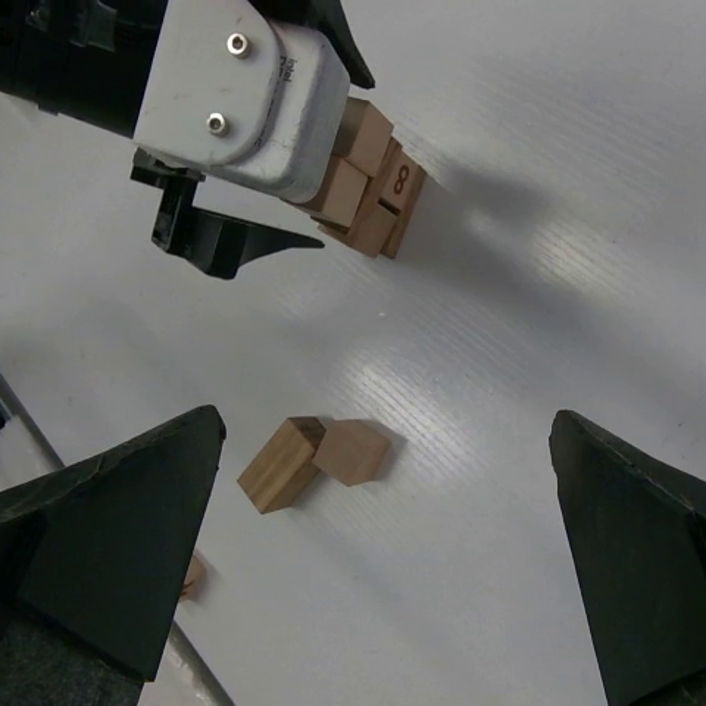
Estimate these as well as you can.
You're trying to reach the block at (x=280, y=474). Move left or right? left
gripper to the small cube at (x=365, y=133): go left or go right? left
If the end effector travels 190 millimetres straight along where it's pointed, does it stop short of the block at (x=280, y=474)? nope
Determine the axial distance between the fingertips and the small cube at (x=365, y=133). (in millimetres) Number only. 190
